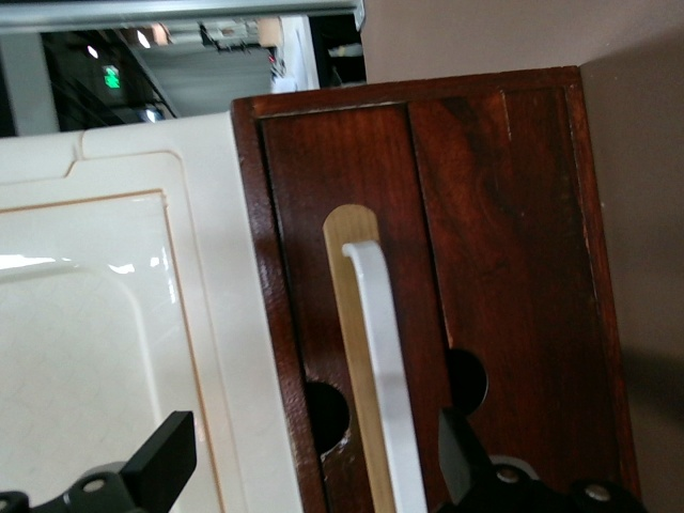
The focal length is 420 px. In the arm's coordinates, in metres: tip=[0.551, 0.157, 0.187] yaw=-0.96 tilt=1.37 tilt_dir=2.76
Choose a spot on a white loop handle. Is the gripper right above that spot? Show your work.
White loop handle: pixel (385, 374)
Going straight down, the gripper lands: right of the picture
Offset right in the picture ≈ -0.017 m
Offset up in the picture ≈ -0.024 m
Picture right, in the arm's axes = (cos(yaw), sin(yaw)) = (cos(-0.96), sin(-0.96)) = (0.574, -0.819)
Picture up, in the arm's axes = (-sin(yaw), cos(yaw)) = (0.819, 0.574)
Move = offset right · picture right + offset up · picture up = -0.017 · (0.574, -0.819) + (-0.024) · (0.819, 0.574) = (-0.029, 0.000) m
New position = tip + move = (0.551, 0.157) + (-0.029, 0.000) = (0.522, 0.157) m
Length of the move = √((-0.029)² + 0.000²) = 0.029 m
Lined up (within 0.02 m)? 0.029 ≥ 0.02, so no
